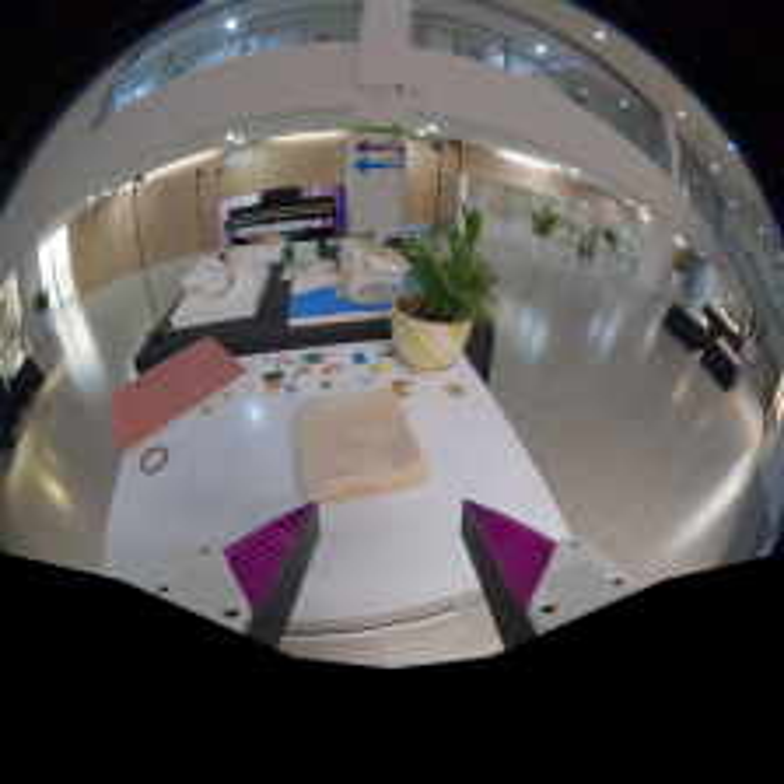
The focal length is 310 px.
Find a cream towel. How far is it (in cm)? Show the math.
Pixel: (351, 446)
Edges: (302, 455), (412, 437)
Size in the image = sqrt((412 - 302)**2 + (455 - 437)**2) = 111 px
True size ~ 18.8 cm
Depth = focal length * true size / size in the image = 310 * 18.8 / 111 = 52.5 cm
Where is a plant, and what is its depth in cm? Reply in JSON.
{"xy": [456, 285], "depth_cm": 54.9}
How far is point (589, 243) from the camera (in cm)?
562.2
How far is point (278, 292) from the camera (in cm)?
107.7
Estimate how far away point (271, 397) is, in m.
0.609
